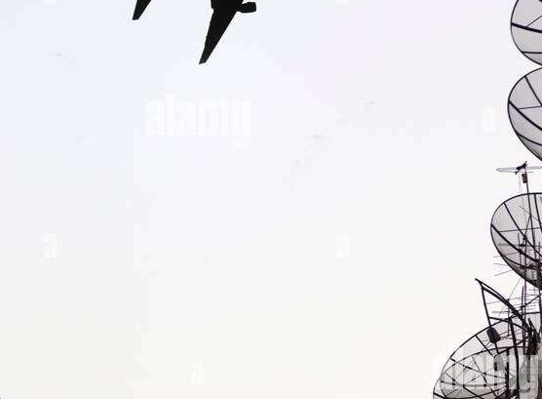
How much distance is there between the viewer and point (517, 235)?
5918cm

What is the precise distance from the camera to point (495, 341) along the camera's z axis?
6665cm

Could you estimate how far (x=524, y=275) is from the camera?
59834 millimetres

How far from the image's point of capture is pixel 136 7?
5921 centimetres

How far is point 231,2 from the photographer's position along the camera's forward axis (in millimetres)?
53929
